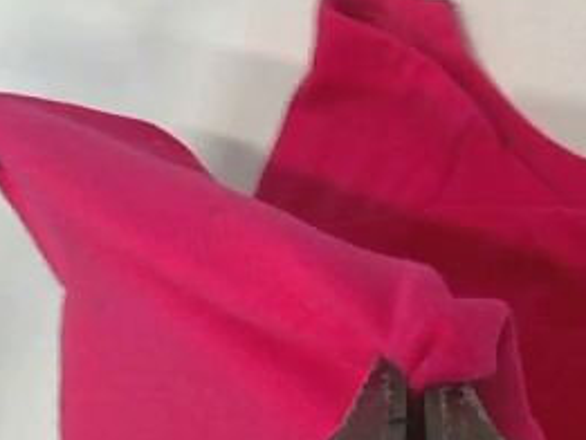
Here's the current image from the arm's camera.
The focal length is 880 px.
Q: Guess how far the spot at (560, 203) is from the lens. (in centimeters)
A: 26.0
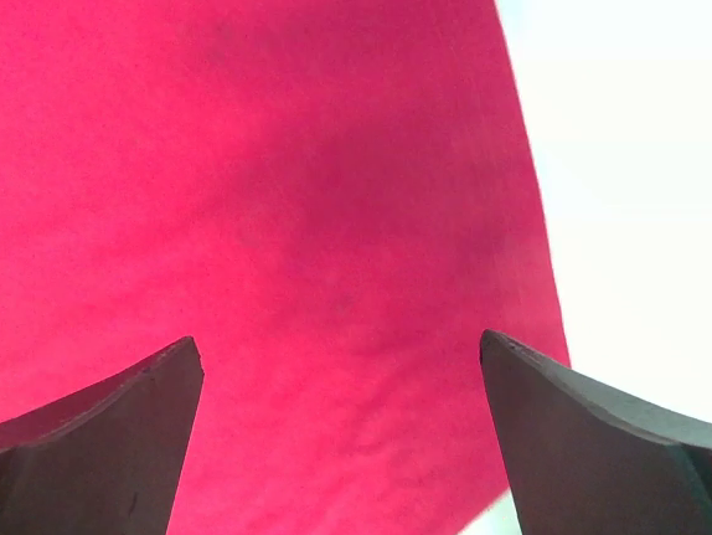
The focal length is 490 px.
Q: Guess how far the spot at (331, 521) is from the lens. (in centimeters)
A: 26.3
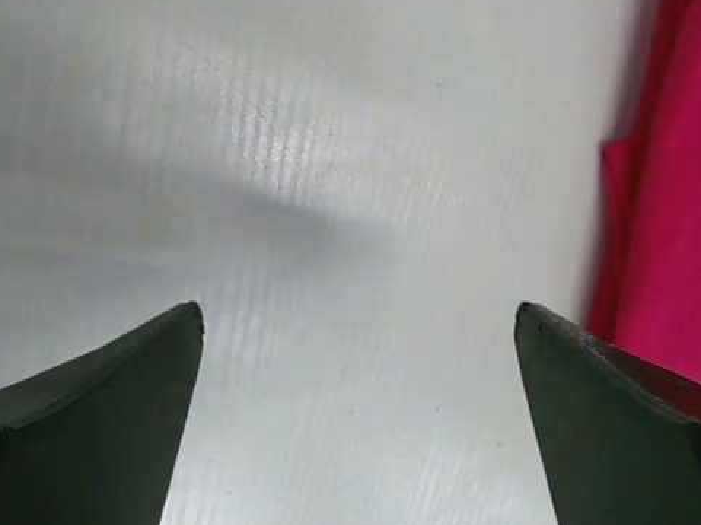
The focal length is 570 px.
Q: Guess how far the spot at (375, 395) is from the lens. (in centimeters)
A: 21.4
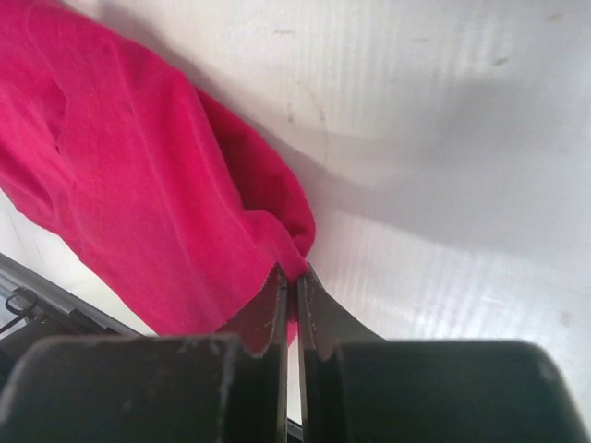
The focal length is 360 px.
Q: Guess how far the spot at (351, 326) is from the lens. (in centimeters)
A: 8.1
